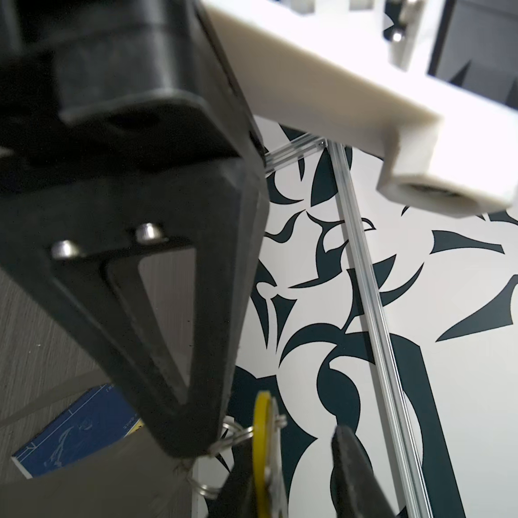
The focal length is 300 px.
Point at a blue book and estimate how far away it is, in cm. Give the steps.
Pixel: (100, 418)
Edge pixels: (61, 414), (85, 456)
Apparent size = √((85 − 61)² + (456 − 414)²) = 48 px
True size ≈ 6.5 cm
Depth = focal length × true size / apparent size = 300 × 6.5 / 48 = 40.6 cm
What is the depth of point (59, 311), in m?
0.081
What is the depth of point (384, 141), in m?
0.090
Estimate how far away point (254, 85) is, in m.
0.083
